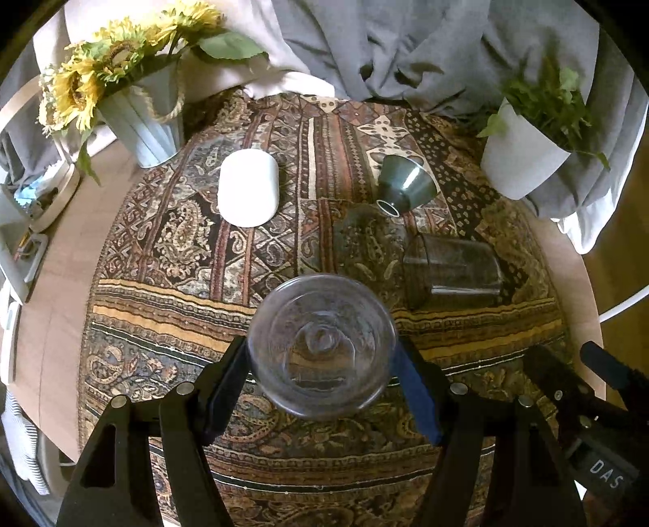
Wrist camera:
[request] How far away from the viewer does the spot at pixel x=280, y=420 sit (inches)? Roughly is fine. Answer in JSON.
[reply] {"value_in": 7}
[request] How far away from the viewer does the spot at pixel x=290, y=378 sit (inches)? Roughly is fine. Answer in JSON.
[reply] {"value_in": 4}
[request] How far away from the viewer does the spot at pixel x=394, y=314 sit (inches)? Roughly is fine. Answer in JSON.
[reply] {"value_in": 9}
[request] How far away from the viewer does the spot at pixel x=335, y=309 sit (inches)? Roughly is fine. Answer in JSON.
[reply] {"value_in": 4}
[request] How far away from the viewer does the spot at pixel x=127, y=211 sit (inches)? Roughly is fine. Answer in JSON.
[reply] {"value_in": 11}
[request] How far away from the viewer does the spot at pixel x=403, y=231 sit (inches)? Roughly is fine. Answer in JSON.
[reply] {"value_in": 11}
